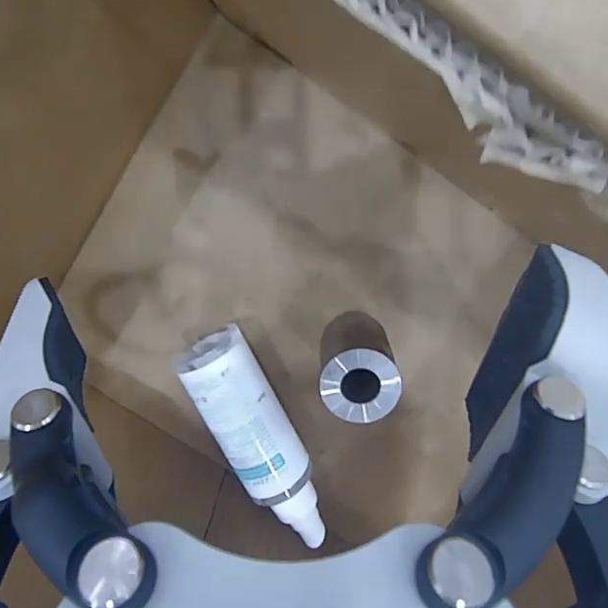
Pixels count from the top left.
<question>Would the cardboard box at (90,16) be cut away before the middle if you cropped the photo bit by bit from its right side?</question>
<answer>No.</answer>
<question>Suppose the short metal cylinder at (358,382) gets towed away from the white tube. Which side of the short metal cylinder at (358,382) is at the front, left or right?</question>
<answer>Right.</answer>
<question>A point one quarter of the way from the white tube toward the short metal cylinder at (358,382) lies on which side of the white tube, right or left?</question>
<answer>Right.</answer>
